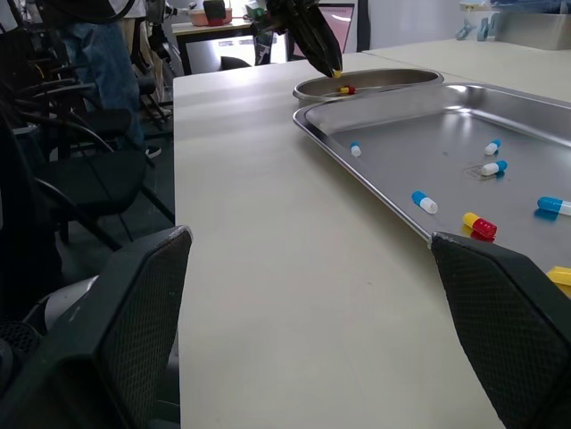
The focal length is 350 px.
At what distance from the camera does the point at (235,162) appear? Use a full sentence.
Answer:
The distance between the camera and the point at (235,162) comes out to 30.9 cm.
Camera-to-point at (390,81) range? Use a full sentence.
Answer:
The point at (390,81) is at a depth of 45.9 cm.
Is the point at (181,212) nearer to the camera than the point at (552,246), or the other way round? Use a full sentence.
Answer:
In the comparison between the point at (552,246) and the point at (181,212), the closer to the camera is the point at (552,246).
